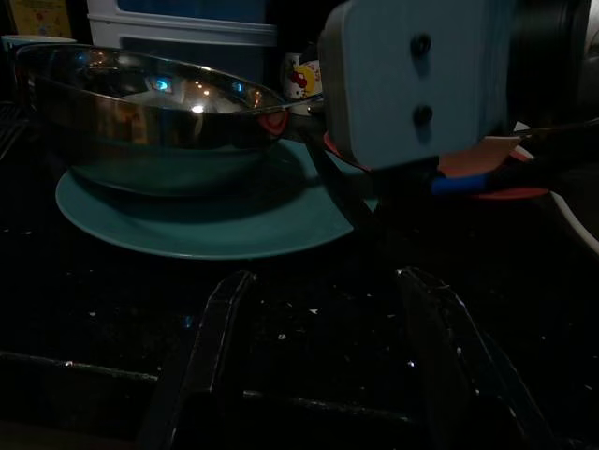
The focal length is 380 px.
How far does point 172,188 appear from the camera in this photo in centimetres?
22.7

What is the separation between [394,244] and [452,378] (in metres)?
0.169

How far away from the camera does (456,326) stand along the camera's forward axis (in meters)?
0.078

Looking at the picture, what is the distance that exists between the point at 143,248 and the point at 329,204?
0.131 meters

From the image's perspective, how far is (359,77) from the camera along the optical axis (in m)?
0.100

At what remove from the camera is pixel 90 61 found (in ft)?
0.907

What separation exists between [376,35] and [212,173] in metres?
0.148

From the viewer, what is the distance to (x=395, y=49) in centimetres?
10.0

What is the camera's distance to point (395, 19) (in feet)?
0.321

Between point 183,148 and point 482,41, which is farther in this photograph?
point 183,148

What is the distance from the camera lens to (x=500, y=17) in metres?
0.110

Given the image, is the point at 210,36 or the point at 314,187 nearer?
the point at 314,187

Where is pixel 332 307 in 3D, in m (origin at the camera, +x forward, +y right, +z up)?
(0.183, 0.014, -0.040)

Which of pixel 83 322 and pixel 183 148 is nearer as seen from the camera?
pixel 83 322

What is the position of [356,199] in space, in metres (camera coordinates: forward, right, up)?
(0.265, 0.037, 0.016)

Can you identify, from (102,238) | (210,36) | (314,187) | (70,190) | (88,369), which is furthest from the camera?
(210,36)

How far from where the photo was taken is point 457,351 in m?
0.073

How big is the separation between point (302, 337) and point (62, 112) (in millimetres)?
166

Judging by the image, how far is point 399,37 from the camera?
9.9 cm

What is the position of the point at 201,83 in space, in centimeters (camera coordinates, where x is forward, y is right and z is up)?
(31.5, -8.5, 11.5)

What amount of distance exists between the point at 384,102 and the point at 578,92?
3.07 inches

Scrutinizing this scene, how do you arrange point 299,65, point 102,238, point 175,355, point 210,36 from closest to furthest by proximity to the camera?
point 175,355
point 102,238
point 210,36
point 299,65

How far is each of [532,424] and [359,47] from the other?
0.291 ft
